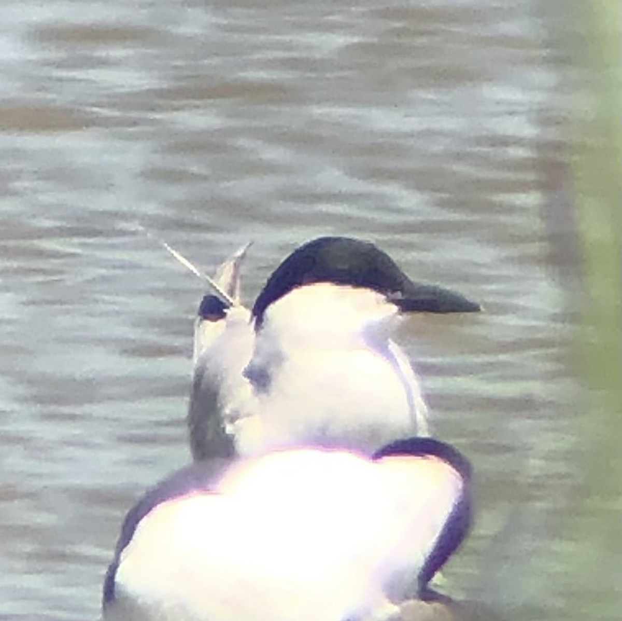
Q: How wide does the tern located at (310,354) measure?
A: 12.0 cm
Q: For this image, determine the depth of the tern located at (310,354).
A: 105.7 cm
